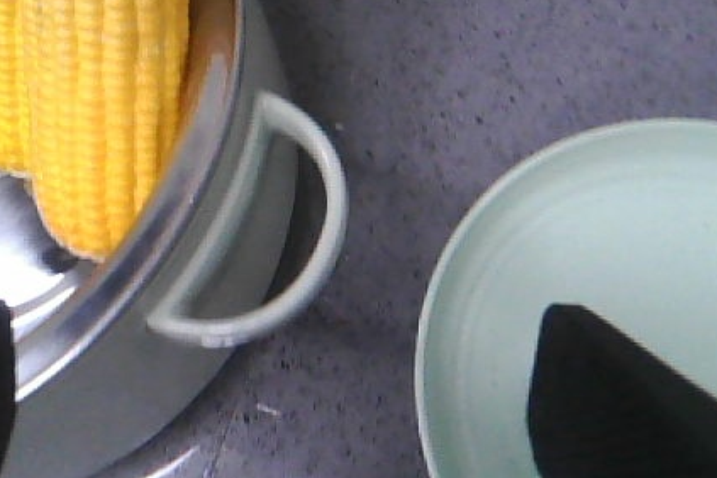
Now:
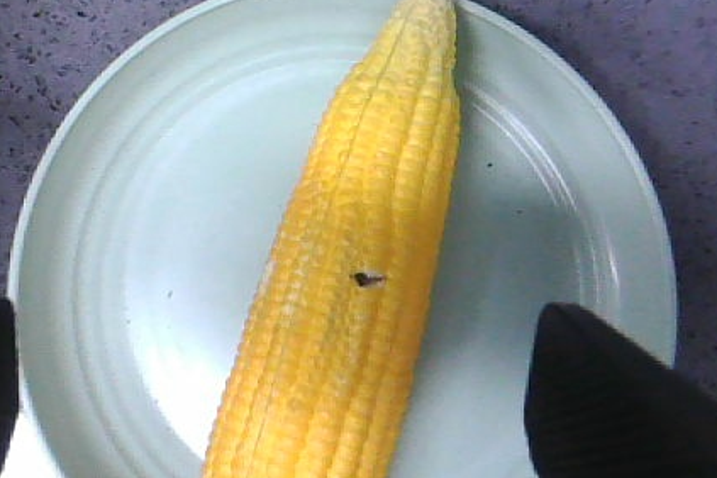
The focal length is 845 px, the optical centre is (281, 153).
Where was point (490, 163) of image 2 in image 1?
out of view
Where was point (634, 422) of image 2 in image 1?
on the gripper
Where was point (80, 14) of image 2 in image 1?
[477, 120]
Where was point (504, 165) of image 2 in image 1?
out of view
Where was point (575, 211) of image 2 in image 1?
out of view
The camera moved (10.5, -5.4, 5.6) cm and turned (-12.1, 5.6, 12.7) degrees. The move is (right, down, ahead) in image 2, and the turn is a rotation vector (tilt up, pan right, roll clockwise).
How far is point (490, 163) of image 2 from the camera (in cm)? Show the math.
Match in image 1: out of view, so can't triangulate
Estimated depth: about 26.6 cm
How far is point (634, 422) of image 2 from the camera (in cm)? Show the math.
Match in image 1: it moves with the camera, so can't triangulate
Estimated depth: about 9.3 cm
